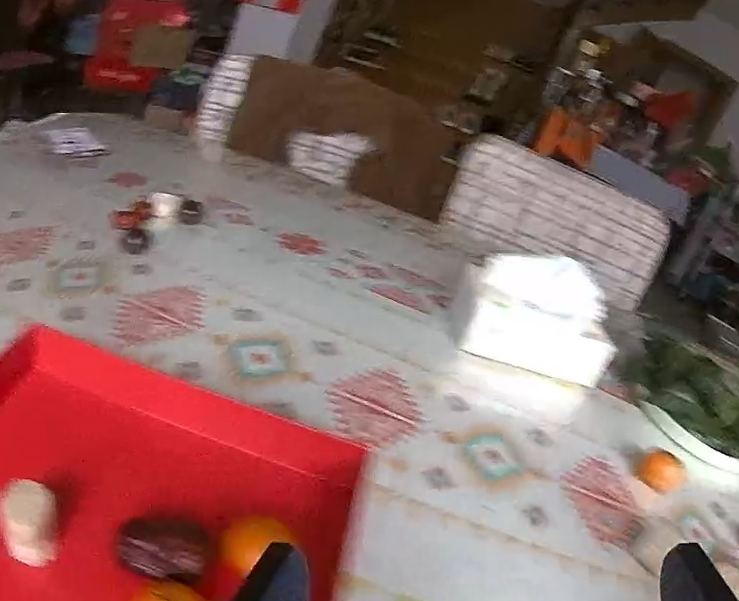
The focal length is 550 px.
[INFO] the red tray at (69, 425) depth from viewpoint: 0.281 m
